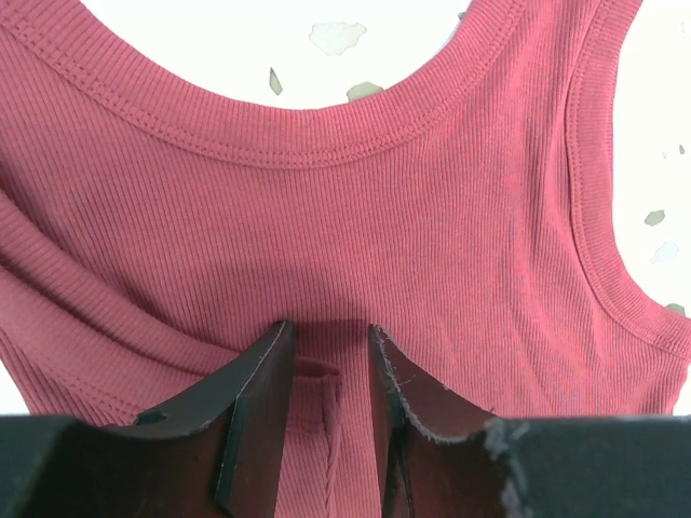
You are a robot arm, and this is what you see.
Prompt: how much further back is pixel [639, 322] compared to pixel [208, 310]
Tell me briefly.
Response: Relative to pixel [208, 310], pixel [639, 322] is further back by 7.3 cm.

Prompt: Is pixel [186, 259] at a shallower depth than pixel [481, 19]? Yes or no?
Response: Yes

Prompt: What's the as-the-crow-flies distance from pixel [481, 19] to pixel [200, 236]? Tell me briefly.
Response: Pixel [200, 236] lies at a distance from pixel [481, 19] of about 13.0 cm.

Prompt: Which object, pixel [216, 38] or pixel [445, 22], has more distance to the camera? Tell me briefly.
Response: Of pixel [216, 38] and pixel [445, 22], the camera is farther from pixel [445, 22].

